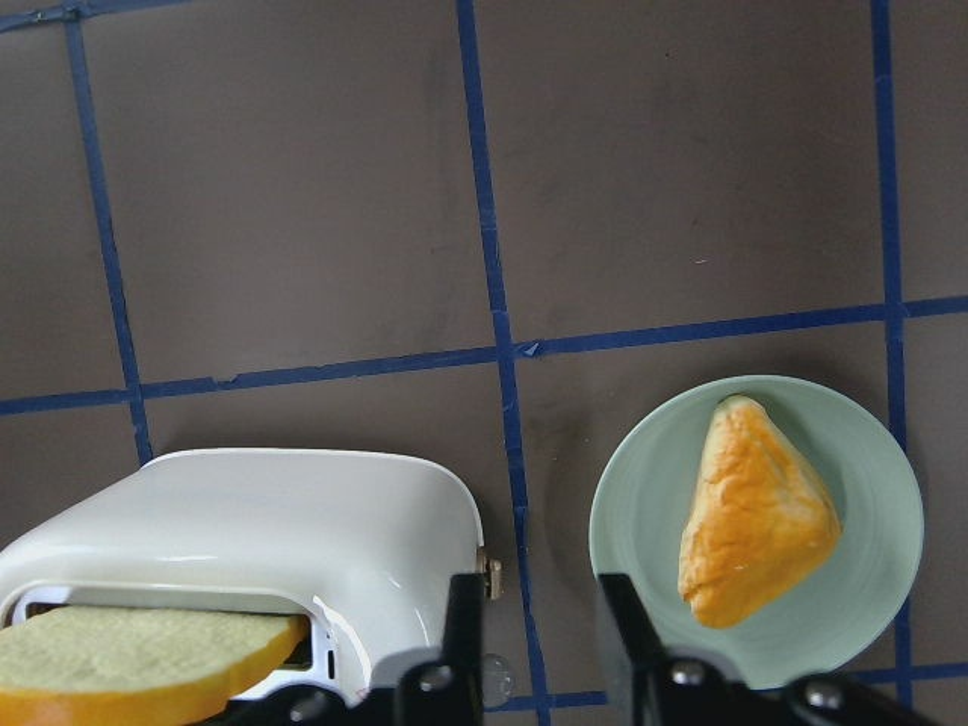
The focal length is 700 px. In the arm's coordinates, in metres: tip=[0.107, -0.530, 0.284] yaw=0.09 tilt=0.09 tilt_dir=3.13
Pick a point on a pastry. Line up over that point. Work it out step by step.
Pastry: at (755, 516)
Where the gripper would land: (546, 415)
Gap right in the image ≈ 0.119 m
Gap up in the image ≈ -0.051 m
Image right, in the arm's axes = (cos(yaw), sin(yaw)) = (cos(0.09), sin(0.09)) = (0.996, 0.090)
Image up, in the arm's axes = (-sin(yaw), cos(yaw)) = (-0.090, 0.996)
Move = gap right * image right + gap up * image up = 0.119 * (0.996, 0.090) + (-0.051) * (-0.090, 0.996) = (0.123, -0.040) m
New position = tip + move = (0.107, -0.530) + (0.123, -0.040) = (0.230, -0.570) m
Distance to move = sqrt(0.123^2 + (-0.040)^2) = 0.129 m
Already lined up (within 0.02 m)? 0.129 >= 0.02, so no
